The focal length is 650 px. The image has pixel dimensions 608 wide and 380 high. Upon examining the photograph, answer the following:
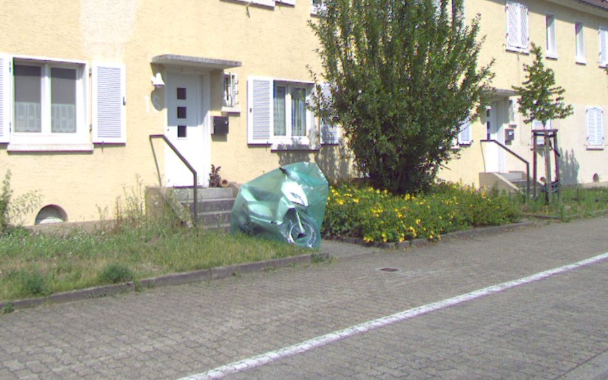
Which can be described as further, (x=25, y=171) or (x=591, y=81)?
(x=591, y=81)

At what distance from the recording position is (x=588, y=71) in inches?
961

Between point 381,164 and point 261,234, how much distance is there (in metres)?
2.87

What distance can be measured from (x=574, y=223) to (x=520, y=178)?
6823mm

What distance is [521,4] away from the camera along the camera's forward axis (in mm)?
20735

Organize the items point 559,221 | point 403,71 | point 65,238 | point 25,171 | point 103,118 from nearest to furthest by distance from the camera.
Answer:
point 65,238 < point 25,171 < point 103,118 < point 403,71 < point 559,221

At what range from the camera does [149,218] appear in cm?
1035

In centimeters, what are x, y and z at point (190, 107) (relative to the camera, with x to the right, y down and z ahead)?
(-218, -150, 1226)

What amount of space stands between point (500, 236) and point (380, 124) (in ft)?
8.43

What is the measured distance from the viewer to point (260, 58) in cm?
1325

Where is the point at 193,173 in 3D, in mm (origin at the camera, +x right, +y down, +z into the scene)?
(-2126, -294, 12371)

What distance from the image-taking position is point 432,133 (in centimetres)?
1126

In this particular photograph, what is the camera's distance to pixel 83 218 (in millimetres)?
10463

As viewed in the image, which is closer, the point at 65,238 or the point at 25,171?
the point at 65,238

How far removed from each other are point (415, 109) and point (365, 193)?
1757 mm

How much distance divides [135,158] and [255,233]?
9.25 feet

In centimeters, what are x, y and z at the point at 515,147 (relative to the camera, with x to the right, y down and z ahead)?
(624, -127, 2073)

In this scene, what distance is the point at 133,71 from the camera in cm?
1107

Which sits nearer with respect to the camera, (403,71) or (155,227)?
(155,227)

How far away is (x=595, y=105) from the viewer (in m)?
24.6

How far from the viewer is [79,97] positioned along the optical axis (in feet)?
34.5

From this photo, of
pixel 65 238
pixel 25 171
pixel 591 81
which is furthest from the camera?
pixel 591 81

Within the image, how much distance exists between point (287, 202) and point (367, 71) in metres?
3.29
